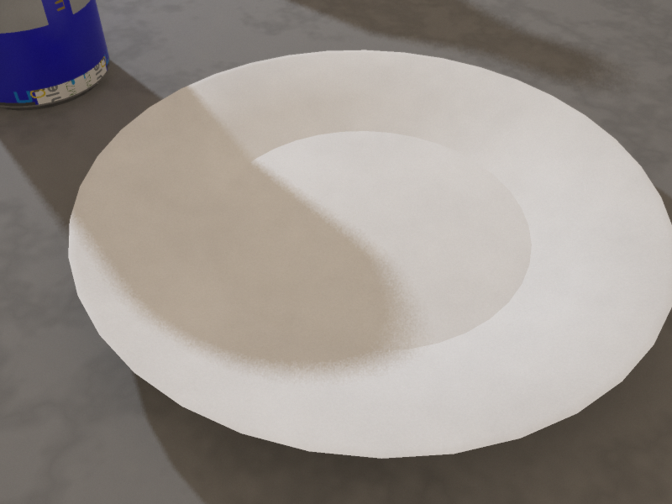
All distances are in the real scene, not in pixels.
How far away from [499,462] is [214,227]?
14.1cm

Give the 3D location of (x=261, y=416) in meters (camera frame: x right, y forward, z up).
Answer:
(-0.021, 0.196, -0.047)

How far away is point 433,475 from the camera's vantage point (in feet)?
0.667

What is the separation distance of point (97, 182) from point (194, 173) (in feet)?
0.136

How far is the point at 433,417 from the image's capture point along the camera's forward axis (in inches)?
7.83

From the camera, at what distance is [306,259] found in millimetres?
262

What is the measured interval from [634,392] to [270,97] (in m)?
0.206

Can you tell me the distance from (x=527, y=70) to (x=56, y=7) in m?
0.243

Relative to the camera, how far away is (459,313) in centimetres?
24.4

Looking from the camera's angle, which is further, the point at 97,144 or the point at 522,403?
the point at 97,144

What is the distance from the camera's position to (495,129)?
1.036ft

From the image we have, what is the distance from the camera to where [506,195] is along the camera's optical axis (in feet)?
0.958

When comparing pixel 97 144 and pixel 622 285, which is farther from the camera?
pixel 97 144

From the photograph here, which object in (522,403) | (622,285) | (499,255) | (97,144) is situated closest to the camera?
(522,403)

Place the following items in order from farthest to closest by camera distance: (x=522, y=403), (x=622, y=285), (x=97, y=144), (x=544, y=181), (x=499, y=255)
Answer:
(x=97, y=144) → (x=544, y=181) → (x=499, y=255) → (x=622, y=285) → (x=522, y=403)

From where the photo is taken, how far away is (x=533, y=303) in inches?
9.61

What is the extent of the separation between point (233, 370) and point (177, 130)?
13.4cm

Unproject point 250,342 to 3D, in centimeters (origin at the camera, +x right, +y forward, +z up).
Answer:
(-2.9, 22.8, -3.0)

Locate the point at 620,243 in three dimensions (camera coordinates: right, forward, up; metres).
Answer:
(0.107, 0.256, 0.003)

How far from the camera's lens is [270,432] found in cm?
19.0

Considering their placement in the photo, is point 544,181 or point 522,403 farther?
point 544,181

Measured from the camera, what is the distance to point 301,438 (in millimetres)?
189

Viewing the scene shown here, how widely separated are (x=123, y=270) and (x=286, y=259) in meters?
0.060
